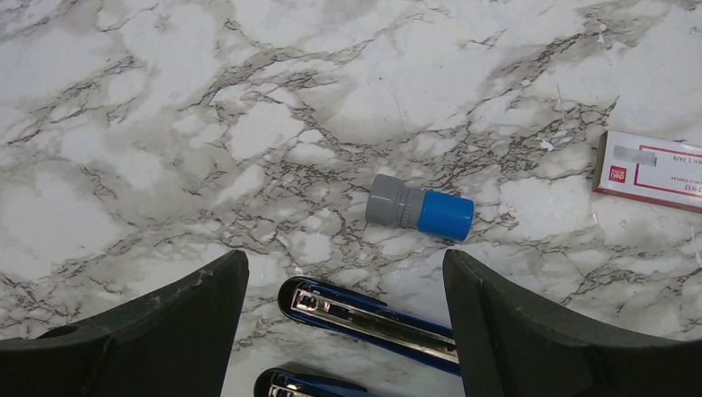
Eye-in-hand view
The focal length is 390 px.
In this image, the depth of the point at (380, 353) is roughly 25.0 centimetres.
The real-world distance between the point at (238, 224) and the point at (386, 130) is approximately 12.6 centimetres.
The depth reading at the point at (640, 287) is 23.1 centimetres.
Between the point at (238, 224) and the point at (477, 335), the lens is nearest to the point at (477, 335).
